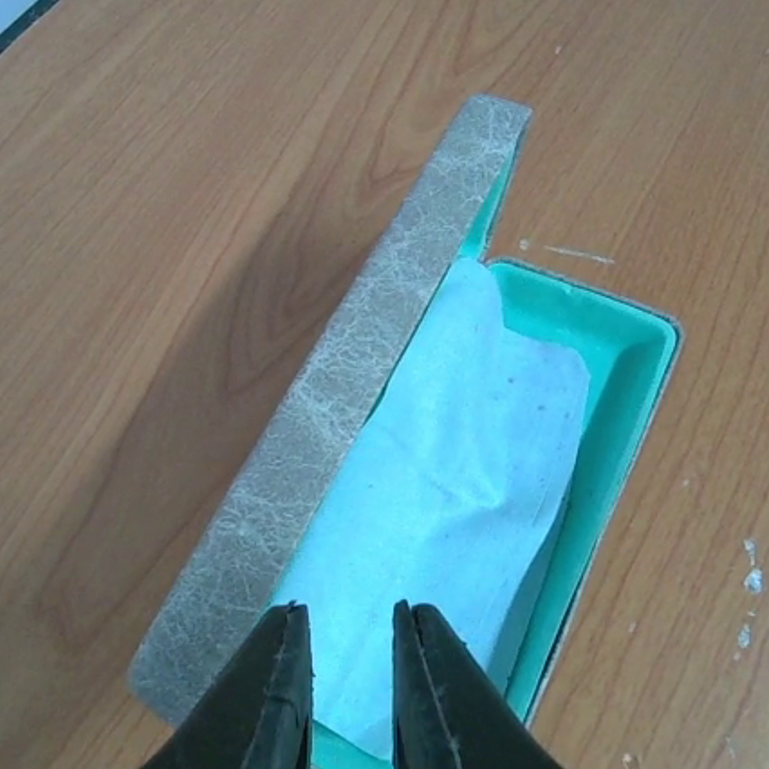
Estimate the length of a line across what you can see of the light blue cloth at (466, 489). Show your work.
True size ≈ 13.3 cm
Edge pixels: (336, 731), (546, 343)
Size in the image = √((546 − 336)² + (731 − 343)²) = 441 px
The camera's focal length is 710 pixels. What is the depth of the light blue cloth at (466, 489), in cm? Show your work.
Distance from the camera = focal length × true size / size in the image = 710 × 13.3 / 441 = 21.4 cm
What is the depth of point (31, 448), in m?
0.236
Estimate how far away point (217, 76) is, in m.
0.305
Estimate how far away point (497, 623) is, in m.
0.196
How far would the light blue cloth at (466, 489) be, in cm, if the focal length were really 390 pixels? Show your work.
Distance from the camera = focal length × true size / size in the image = 390 × 13.3 / 441 = 11.8 cm
